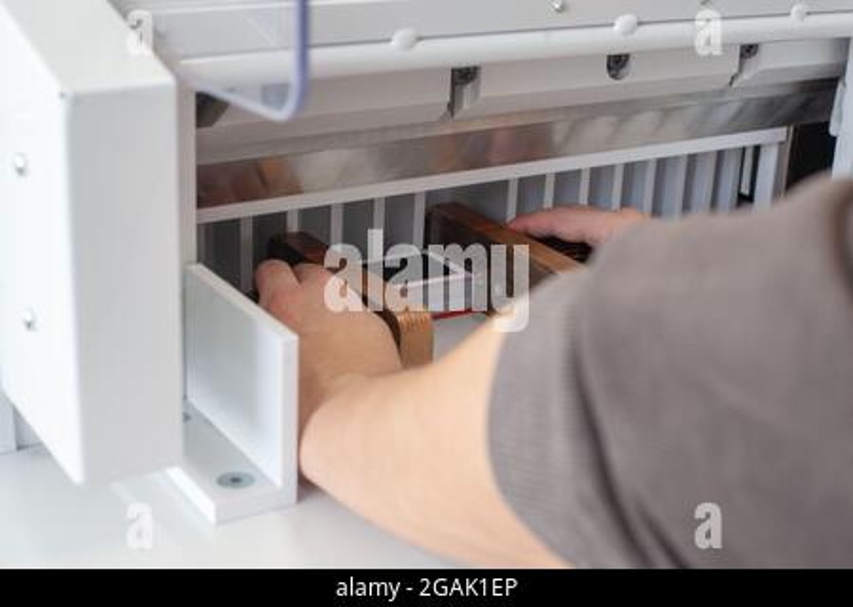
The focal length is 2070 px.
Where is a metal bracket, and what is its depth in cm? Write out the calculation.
Location: (237, 404)
Endpoints: (224, 281), (245, 515)
Span in pixels = √((245 − 224)² + (515 − 281)²) = 235 px
True span ≈ 14.8 cm
Distance from the camera = focal length × true span ÷ span in pixels = 2070 × 14.8 ÷ 235 = 130.4 cm
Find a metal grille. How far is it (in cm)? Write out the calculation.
Location: (512, 198)
Endpoints: (199, 238), (780, 158)
Span in pixels = √((780 − 199)² + (238 − 158)²) = 586 px
True span ≈ 48.2 cm
Distance from the camera = focal length × true span ÷ span in pixels = 2070 × 48.2 ÷ 586 = 170.3 cm
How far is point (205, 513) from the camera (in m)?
1.290
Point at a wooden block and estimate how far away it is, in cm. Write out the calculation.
Location: (397, 321)
Endpoints: (279, 236), (433, 348)
Span in pixels = √((433 − 279)² + (348 − 236)²) = 190 px
True span ≈ 12.9 cm
Distance from the camera = focal length × true span ÷ span in pixels = 2070 × 12.9 ÷ 190 = 140.5 cm
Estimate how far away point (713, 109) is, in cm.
167.4
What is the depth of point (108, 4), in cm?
123.8
